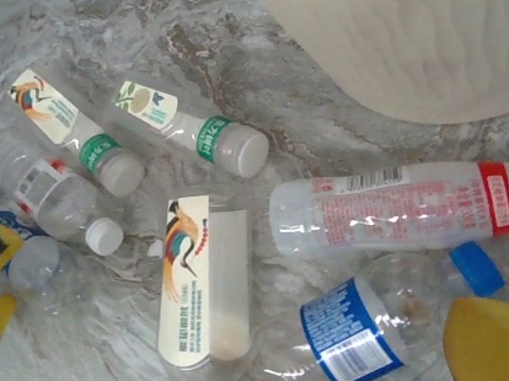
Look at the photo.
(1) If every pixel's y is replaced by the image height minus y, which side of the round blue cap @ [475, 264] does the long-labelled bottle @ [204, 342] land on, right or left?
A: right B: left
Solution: B
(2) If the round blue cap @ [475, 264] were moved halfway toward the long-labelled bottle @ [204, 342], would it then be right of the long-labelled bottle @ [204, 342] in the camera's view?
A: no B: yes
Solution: B
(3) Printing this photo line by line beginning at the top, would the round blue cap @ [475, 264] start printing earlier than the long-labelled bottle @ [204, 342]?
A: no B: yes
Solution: B
